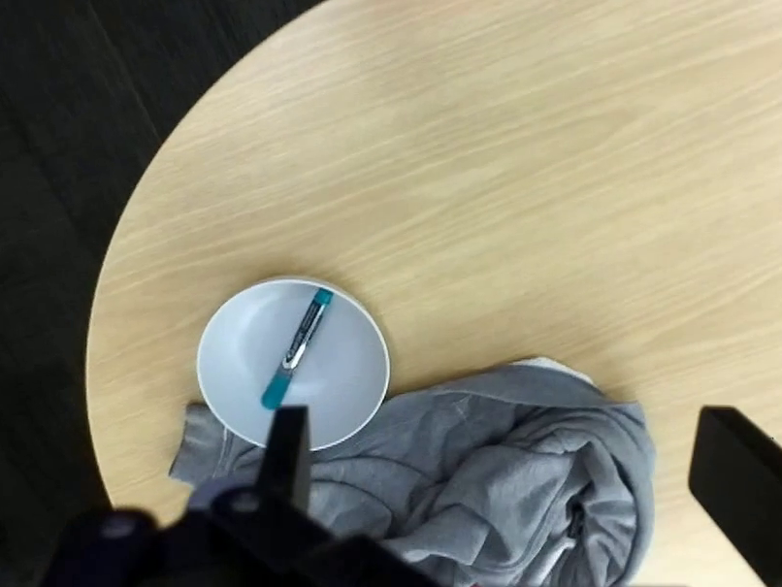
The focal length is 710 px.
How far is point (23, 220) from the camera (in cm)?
134.3
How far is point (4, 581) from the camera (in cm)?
171.0
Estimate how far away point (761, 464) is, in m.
0.132
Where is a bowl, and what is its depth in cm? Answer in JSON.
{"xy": [341, 381], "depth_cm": 68.7}
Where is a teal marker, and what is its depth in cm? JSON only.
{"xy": [276, 391], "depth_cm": 69.5}
